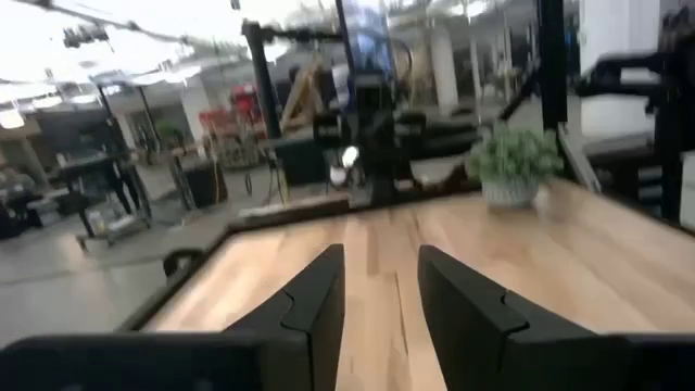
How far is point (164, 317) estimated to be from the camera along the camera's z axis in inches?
15.83

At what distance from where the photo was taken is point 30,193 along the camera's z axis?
3601 mm

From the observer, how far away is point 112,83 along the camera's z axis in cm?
371.5

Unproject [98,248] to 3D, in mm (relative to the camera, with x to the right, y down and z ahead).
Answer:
(-2087, 406, 2878)

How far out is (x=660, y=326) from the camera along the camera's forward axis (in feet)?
0.837

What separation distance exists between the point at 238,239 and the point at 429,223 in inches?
11.47

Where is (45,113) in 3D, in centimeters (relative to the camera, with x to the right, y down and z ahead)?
(-293.4, -82.2, 333.9)

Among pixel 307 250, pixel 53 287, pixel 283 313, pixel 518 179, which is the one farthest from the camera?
pixel 53 287

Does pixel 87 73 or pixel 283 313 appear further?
pixel 87 73

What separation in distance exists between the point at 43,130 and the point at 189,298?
162.53 inches

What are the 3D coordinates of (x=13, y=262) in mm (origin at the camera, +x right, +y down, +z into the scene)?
(-2884, 541, 2979)

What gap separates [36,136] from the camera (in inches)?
139.39

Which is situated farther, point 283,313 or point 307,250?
point 307,250

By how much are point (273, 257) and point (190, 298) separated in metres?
0.111

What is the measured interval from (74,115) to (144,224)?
54.17 inches

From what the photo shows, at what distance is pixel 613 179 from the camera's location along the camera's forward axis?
2.327 feet

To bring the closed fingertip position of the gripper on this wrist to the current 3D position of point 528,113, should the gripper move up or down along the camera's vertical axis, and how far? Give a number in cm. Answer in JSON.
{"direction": "up", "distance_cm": 19.1}

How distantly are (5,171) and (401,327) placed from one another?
4.729 metres

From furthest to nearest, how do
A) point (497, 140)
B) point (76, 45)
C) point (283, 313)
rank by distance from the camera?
point (76, 45) → point (497, 140) → point (283, 313)

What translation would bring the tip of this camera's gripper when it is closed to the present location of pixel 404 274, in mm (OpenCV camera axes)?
(48, 62, 270)

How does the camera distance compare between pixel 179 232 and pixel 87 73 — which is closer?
pixel 179 232

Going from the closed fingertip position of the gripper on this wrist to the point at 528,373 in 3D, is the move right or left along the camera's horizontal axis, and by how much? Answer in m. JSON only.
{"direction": "right", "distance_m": 0.016}

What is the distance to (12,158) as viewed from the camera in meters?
3.482

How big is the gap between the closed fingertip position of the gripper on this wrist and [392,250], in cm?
32.3

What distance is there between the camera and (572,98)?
2.126 feet

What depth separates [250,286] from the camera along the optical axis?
422mm

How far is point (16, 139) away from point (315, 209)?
4.396m
